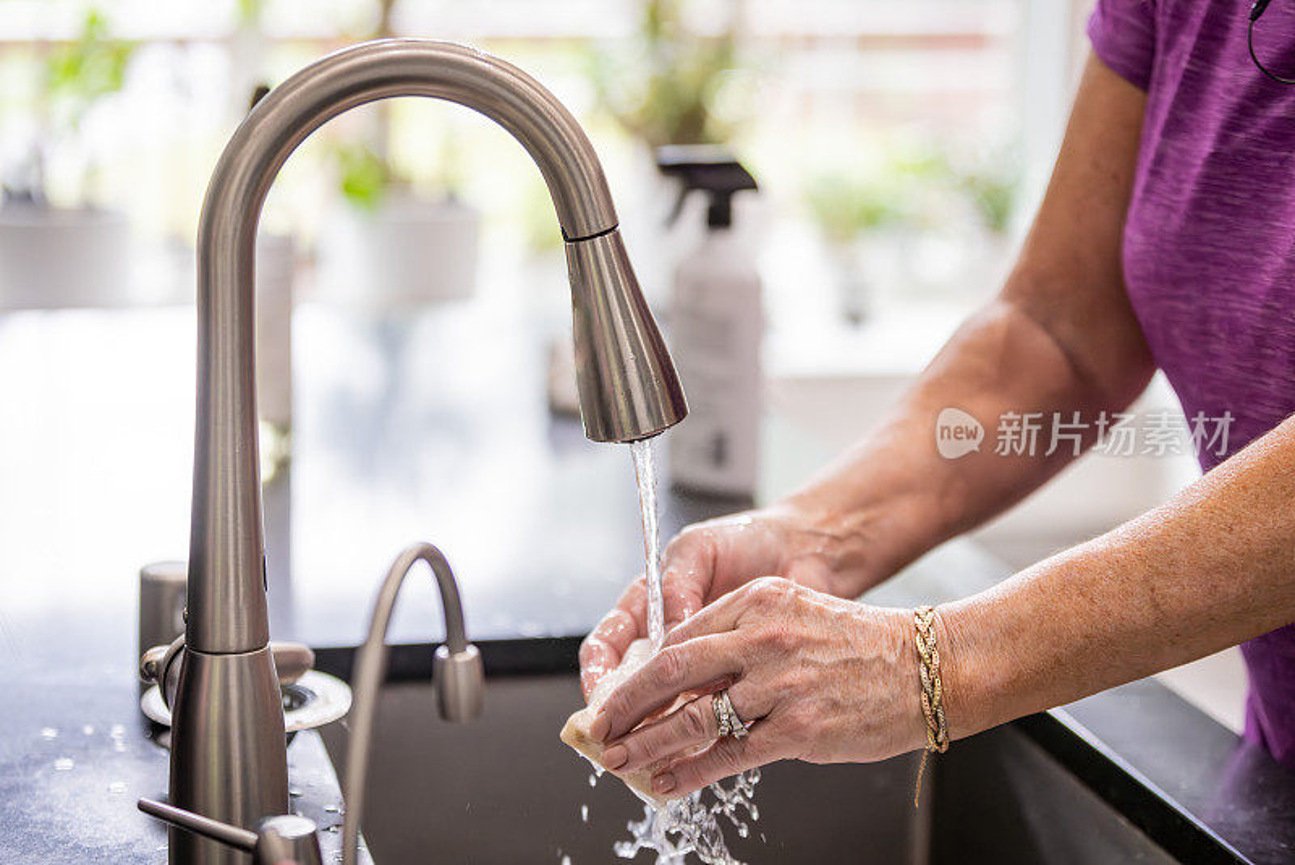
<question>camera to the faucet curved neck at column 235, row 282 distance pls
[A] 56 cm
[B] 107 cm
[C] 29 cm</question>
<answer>B</answer>
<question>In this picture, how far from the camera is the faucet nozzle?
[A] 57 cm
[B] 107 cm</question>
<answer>B</answer>
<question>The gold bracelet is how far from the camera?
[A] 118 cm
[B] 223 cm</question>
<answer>A</answer>
